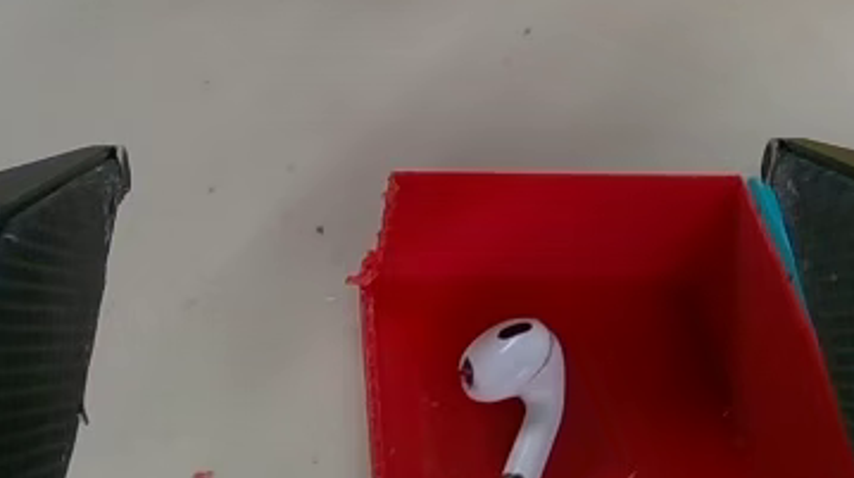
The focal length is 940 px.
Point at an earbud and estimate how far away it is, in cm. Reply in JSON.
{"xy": [517, 357], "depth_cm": 18.0}
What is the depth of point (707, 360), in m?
0.199
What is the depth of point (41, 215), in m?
0.079
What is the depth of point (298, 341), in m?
0.197
